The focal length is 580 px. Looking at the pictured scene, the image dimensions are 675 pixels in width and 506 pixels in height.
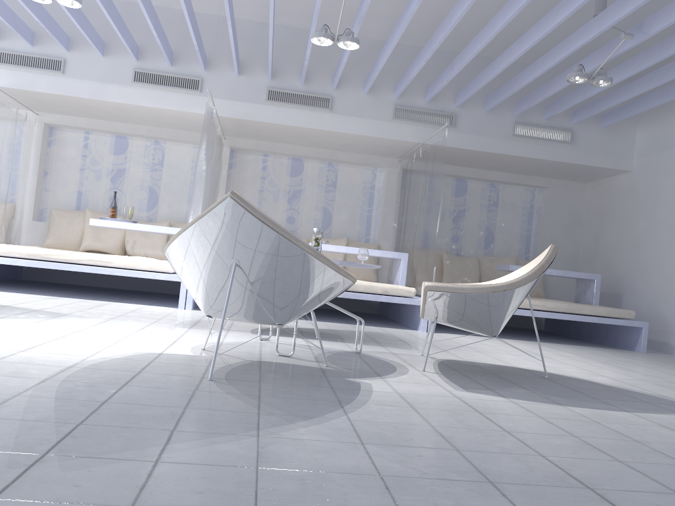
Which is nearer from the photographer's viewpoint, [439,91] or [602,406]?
[602,406]

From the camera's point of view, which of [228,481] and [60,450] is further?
[60,450]

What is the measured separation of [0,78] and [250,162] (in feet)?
9.33

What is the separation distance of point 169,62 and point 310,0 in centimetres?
160

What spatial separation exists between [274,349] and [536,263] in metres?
1.59

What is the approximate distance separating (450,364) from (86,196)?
5.49m

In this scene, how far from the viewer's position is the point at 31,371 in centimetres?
212

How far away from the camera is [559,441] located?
6.24ft

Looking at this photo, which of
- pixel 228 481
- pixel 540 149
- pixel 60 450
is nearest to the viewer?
pixel 228 481

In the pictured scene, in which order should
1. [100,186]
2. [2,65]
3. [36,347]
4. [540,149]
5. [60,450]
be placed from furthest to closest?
[100,186]
[540,149]
[2,65]
[36,347]
[60,450]

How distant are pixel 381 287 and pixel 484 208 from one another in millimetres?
3039

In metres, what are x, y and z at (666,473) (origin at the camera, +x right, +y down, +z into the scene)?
(0.94, 0.63, 1.66)

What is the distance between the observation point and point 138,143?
730cm

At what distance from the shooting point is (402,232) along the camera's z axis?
22.5 ft

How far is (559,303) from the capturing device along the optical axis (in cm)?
561

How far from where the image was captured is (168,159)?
7.34 m

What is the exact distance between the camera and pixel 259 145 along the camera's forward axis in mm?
7286

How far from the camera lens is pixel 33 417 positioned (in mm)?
1569

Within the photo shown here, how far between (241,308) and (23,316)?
72.5 inches

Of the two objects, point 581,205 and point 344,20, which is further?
point 581,205

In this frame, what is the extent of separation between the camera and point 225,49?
20.6 ft

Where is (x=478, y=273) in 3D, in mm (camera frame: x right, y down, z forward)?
(1792, 263, 7407)

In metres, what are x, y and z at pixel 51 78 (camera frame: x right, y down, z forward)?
(-2.96, -1.81, 6.04)
